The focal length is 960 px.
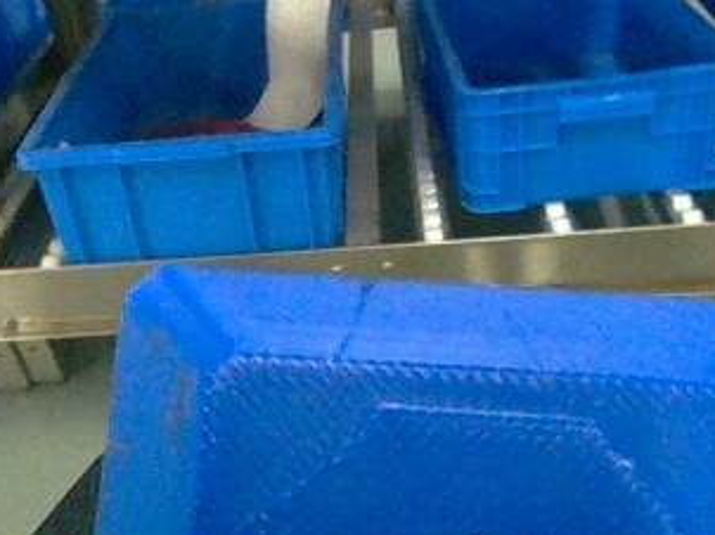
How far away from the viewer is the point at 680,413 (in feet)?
0.208

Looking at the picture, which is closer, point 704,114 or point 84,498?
point 84,498

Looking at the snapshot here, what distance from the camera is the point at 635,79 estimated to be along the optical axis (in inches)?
41.37

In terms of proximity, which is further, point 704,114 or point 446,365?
point 704,114

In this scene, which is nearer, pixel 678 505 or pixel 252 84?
pixel 678 505

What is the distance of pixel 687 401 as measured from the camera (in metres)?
0.063

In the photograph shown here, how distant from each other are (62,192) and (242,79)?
49.2 cm

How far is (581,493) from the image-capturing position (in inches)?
2.54

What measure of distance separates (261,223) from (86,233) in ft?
0.672

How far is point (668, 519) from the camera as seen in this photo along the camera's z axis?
0.212 ft

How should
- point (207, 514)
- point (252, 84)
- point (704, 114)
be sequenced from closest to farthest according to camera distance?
point (207, 514), point (704, 114), point (252, 84)

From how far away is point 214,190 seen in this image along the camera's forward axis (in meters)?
1.051

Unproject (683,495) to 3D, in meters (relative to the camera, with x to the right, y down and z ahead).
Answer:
(0.021, 0.015, 0.065)

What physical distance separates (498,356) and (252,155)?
974 mm

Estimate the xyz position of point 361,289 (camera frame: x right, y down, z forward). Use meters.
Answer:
(0.000, 0.002, 0.071)

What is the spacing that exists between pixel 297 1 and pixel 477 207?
0.440 metres

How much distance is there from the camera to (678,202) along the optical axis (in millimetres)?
1149

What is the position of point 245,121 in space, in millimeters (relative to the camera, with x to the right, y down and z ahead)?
(-176, -228, 1465)

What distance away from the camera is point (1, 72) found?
1.645 meters

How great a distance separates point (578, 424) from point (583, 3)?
4.829ft

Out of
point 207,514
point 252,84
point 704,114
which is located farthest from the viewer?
point 252,84

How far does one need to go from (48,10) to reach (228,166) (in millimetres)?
921

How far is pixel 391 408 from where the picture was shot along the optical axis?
63 millimetres
